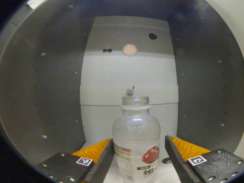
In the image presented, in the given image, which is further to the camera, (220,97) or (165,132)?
(165,132)

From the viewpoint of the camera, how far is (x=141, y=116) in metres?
0.110

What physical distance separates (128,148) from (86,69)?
314 millimetres

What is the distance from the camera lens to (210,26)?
12.6 centimetres

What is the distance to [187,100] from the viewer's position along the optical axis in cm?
27.7

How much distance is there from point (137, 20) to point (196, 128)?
0.524m

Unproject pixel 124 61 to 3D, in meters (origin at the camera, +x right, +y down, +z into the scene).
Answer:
(0.007, -0.115, 0.341)

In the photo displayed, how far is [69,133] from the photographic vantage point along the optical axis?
22.8cm

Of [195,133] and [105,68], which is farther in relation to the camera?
[105,68]

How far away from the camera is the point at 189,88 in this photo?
0.264m

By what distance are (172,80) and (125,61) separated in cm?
18.4

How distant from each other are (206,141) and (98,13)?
64.8 centimetres

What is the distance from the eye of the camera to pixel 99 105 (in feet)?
1.089

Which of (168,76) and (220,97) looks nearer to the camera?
(220,97)

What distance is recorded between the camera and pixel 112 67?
340mm

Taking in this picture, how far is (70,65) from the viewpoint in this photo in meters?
0.254

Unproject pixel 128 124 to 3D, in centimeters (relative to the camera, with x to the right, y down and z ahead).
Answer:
(0.6, 4.1, 10.9)
